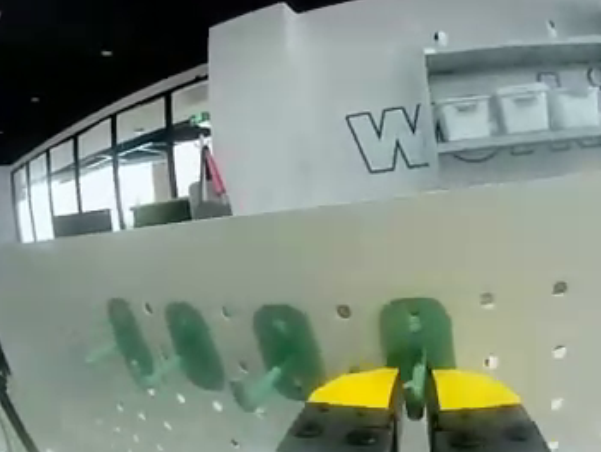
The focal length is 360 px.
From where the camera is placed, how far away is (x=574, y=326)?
0.318 ft

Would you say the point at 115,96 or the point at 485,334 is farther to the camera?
the point at 115,96

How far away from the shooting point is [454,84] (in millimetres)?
2194

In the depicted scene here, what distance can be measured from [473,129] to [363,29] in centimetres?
131.5

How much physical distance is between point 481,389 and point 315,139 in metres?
2.725

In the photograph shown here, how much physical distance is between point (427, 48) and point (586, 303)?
2.021 metres

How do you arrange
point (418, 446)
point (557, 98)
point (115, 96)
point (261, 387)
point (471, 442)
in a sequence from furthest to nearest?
point (115, 96) > point (557, 98) > point (261, 387) > point (418, 446) > point (471, 442)

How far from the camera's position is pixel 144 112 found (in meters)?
4.142

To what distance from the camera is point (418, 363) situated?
11.7 cm

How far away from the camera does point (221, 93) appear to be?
9.197ft

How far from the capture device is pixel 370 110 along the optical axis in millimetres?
2539

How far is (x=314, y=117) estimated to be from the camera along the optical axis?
8.868ft

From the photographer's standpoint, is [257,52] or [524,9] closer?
[524,9]

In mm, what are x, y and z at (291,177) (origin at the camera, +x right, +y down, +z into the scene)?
(-67, -354, 2666)

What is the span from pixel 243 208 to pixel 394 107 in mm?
1380

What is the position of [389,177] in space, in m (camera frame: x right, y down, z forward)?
(0.642, -0.354, 2.556)

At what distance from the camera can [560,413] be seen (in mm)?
103

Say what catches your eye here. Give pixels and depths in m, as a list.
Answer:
- hook assembly (415,338): 0.119 m
